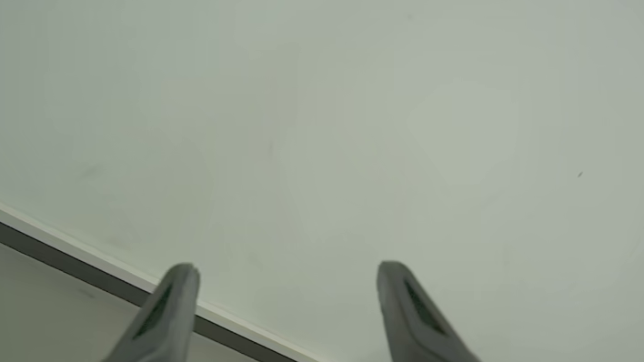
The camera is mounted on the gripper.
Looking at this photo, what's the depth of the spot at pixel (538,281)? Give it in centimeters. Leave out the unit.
78.2
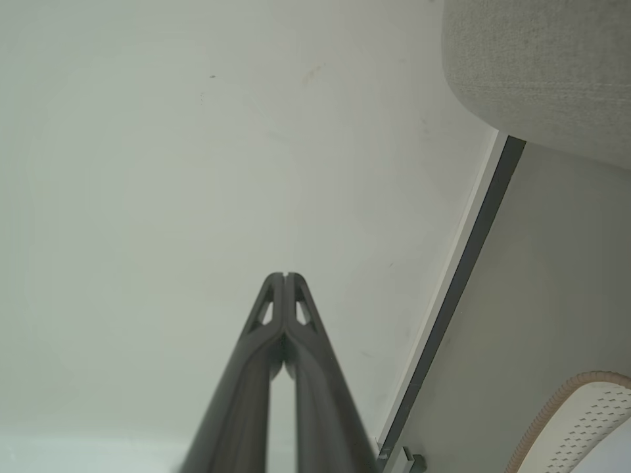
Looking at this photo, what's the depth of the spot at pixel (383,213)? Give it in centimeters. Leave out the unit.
68.0
